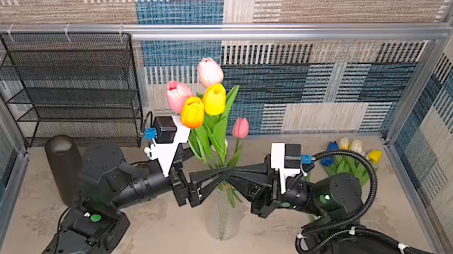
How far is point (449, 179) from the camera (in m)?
1.016
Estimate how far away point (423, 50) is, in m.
1.063
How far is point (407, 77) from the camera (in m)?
1.131
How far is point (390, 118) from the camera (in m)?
1.242
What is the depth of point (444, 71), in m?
1.029
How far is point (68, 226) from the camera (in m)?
0.554
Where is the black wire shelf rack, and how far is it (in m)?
(81, 87), 1.130 m
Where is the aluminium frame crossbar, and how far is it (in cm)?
(437, 31), 99.2 cm
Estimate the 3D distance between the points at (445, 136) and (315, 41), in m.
0.430
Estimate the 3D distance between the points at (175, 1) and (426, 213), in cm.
91.1
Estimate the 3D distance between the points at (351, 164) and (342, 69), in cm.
27.8
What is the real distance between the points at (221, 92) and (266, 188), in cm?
21.9
